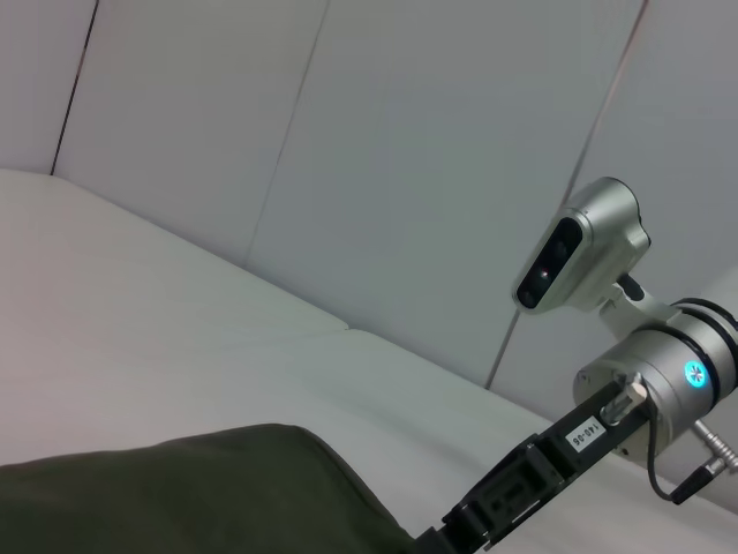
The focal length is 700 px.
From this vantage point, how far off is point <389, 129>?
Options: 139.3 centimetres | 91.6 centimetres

91.6 centimetres

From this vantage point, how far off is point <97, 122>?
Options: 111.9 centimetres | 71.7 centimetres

111.9 centimetres

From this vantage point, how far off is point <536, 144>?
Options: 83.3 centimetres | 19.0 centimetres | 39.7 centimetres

83.3 centimetres

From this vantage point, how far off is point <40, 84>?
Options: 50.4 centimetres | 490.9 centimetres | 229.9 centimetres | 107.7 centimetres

107.7 centimetres

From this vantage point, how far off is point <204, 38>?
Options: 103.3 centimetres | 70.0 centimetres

103.3 centimetres

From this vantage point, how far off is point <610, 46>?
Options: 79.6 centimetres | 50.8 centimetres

79.6 centimetres

